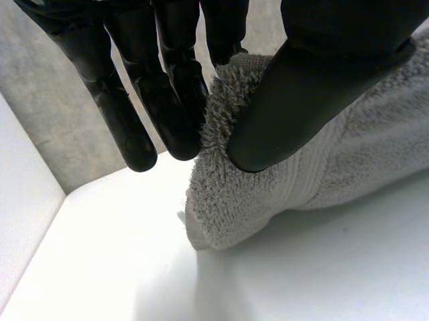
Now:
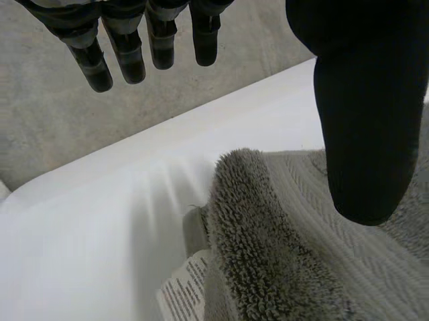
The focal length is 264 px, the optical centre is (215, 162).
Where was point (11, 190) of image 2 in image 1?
[66, 194]
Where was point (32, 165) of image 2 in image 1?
[81, 176]
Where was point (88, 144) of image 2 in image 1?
[123, 161]
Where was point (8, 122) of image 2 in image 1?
[69, 144]
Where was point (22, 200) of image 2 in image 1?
[79, 200]
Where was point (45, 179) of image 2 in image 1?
[92, 186]
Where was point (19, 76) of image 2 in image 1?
[80, 113]
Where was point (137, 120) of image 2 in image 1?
[159, 145]
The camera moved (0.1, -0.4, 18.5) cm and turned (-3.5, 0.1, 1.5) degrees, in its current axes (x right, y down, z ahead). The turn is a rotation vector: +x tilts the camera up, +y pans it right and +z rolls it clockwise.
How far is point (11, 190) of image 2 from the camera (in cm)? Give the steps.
Match in image 1: (66, 194)
Lens distortion: small
Without the rotation = (66, 194) rotated by (3.5, -0.1, -1.5) degrees = (67, 182)
Shift in x = 67 - 11 = 56 px
Pixels from centre = 67 - 215 = -148 px
Depth = (focal length * move right - pixels from centre * move ahead) / shift = (264 * 0.1 - (-148) * 18.5) / 56 = (26.4 - (-2738)) / 56 = 2764.4 / 56 = 49.4 cm
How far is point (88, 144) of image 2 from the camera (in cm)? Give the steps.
Match in image 1: (123, 161)
Lens distortion: small
Without the rotation = (123, 161) rotated by (3.5, -0.1, -1.5) degrees = (122, 147)
Shift in x = 122 - 88 = 34 px
Pixels from centre = 122 - 215 = -93 px
Depth = (focal length * move right - pixels from centre * move ahead) / shift = (264 * 0.1 - (-93) * 18.5) / 34 = (26.4 - (-1720.5)) / 34 = 1746.9 / 34 = 51.4 cm
